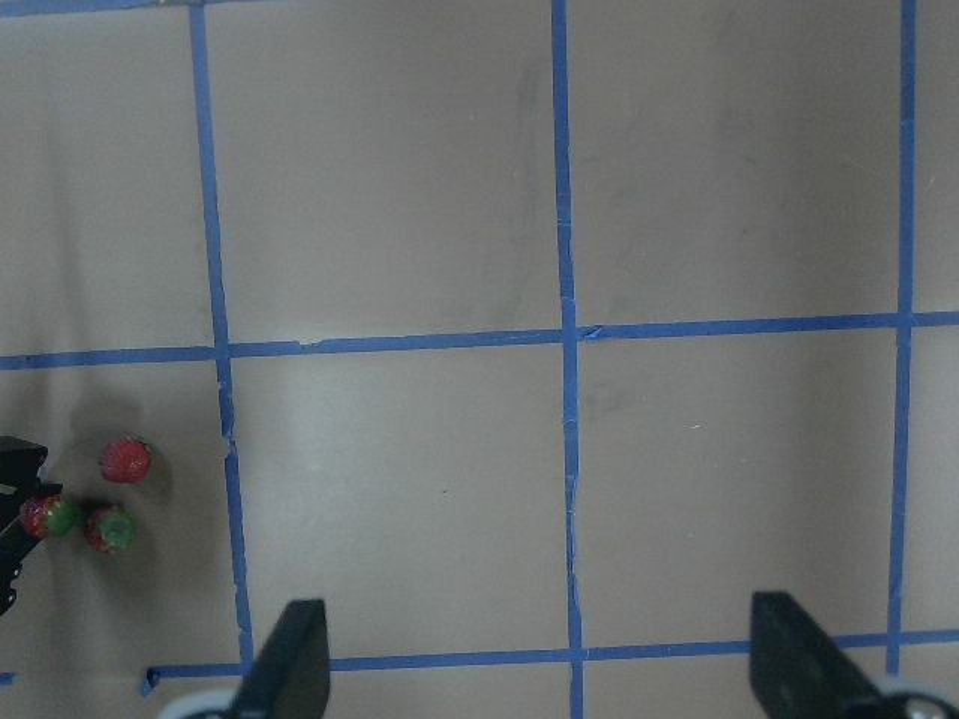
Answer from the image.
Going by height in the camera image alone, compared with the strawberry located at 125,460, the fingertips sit lower.
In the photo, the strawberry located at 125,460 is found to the left of the gripper.
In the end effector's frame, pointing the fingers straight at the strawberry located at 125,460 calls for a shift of 25 centimeters left and 4 centimeters down.
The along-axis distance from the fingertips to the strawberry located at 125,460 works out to 30 centimeters.
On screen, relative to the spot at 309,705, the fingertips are higher.
